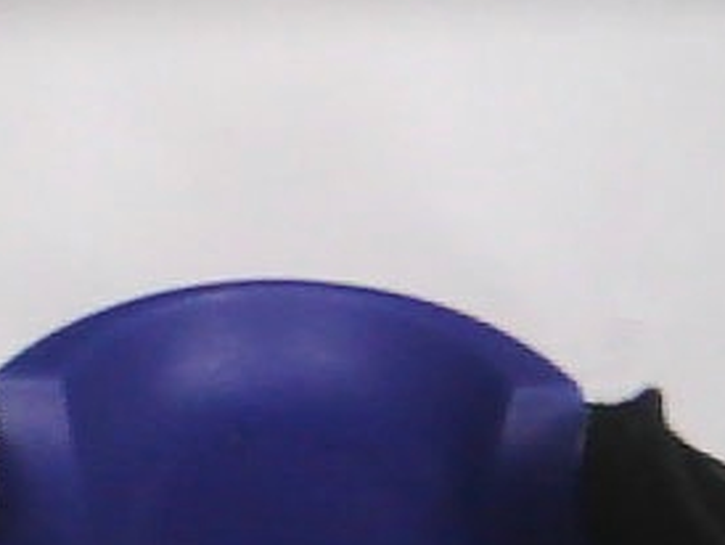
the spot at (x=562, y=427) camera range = 12.3 centimeters
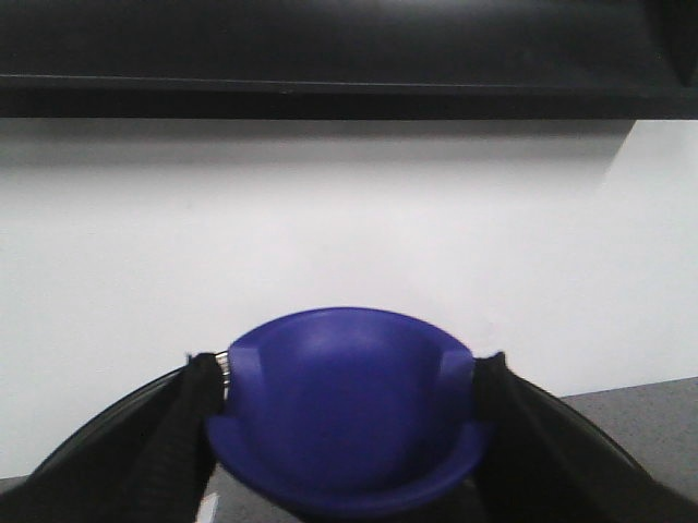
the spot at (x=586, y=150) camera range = 45.5 centimeters
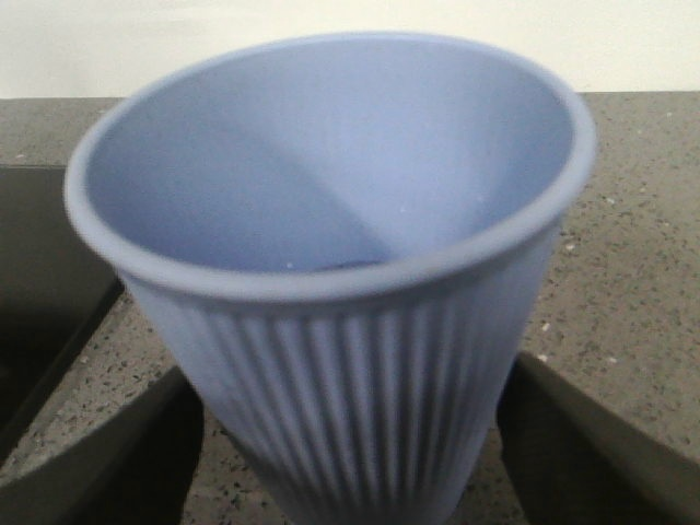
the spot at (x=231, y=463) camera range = 15.9 centimeters
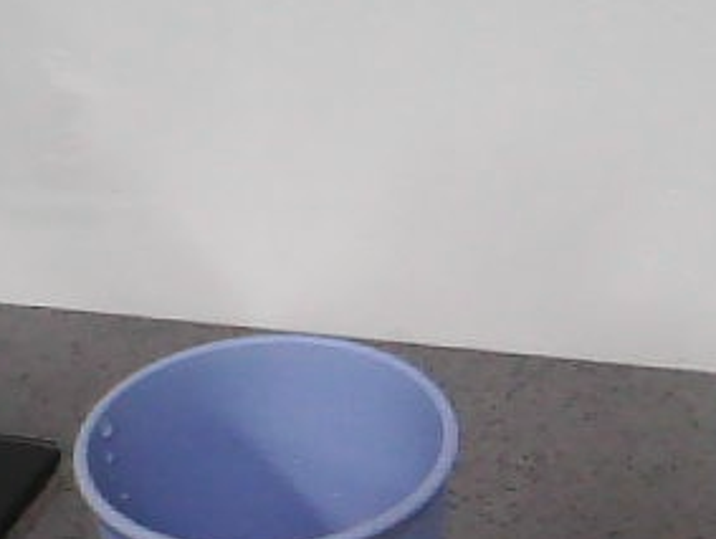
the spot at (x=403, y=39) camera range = 45.5 centimeters
